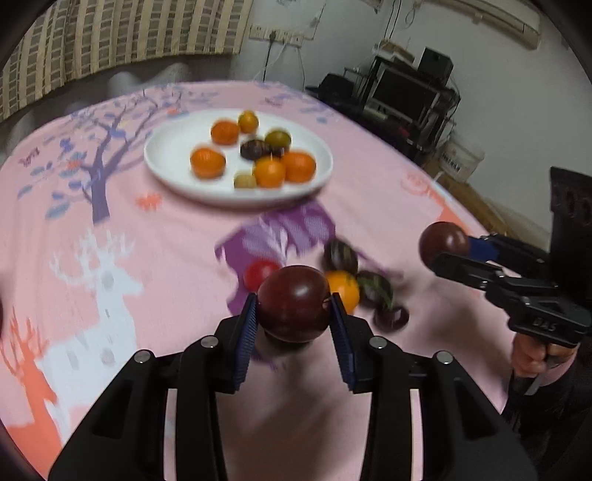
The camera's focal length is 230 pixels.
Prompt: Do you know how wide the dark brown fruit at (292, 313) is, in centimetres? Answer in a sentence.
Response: To grasp the dark brown fruit at (292, 313), the gripper must open about 3.2 centimetres.

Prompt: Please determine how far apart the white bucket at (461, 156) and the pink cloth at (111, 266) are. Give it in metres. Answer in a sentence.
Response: distance from the white bucket at (461, 156) to the pink cloth at (111, 266) is roughly 1.512 metres

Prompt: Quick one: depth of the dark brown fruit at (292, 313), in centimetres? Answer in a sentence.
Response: The dark brown fruit at (292, 313) appears at a camera distance of 9.6 centimetres.

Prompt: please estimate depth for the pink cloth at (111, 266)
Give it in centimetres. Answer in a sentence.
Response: In camera coordinates, the pink cloth at (111, 266) has a depth of 15.3 centimetres.

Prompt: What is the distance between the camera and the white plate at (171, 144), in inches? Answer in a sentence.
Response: Looking through the camera, the white plate at (171, 144) is about 10.7 inches away.

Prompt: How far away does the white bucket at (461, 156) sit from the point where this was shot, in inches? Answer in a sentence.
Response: The white bucket at (461, 156) lies at roughly 38.9 inches from the camera.

